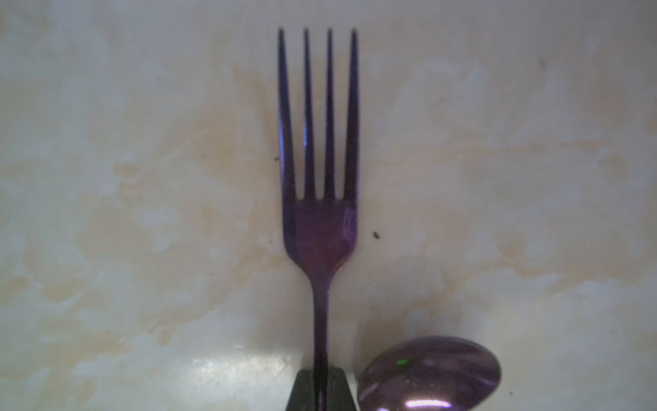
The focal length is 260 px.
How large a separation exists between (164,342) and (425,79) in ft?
0.385

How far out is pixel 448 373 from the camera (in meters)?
0.084

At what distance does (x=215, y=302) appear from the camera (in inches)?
3.35

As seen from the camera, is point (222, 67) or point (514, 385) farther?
point (514, 385)

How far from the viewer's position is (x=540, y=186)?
86mm

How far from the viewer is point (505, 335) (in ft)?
0.307

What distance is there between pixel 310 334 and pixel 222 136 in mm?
67

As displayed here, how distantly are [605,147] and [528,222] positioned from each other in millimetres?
31

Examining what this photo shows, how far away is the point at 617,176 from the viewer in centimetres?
8.6

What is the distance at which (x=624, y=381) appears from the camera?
10.0cm

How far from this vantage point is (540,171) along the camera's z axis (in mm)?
85

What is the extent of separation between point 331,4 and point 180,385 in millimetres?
127

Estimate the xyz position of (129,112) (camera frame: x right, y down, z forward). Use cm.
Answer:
(-5.8, -2.5, 7.5)

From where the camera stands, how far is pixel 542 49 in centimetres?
7.9

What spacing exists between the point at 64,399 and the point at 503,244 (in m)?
0.167

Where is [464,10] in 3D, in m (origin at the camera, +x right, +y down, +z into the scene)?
(0.038, -0.051, 0.076)

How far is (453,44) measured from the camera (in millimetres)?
77

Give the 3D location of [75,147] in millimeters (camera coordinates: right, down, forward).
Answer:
(-75, -16, 75)

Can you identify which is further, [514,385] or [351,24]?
[514,385]
